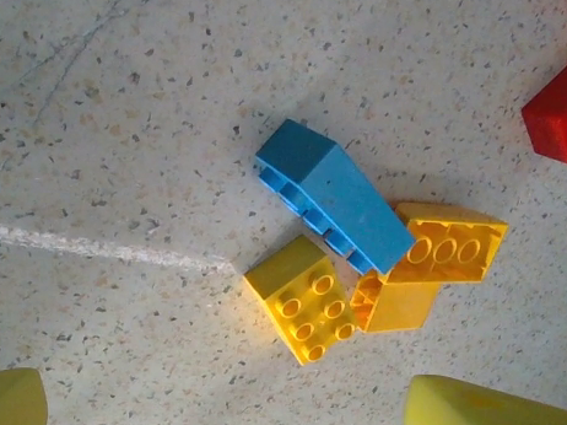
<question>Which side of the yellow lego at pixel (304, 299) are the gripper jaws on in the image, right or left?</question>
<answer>left</answer>
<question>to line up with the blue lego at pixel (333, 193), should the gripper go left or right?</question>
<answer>right</answer>
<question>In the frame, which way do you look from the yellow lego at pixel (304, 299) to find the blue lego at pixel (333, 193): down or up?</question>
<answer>up</answer>
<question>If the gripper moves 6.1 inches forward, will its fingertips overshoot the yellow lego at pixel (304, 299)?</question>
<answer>yes</answer>
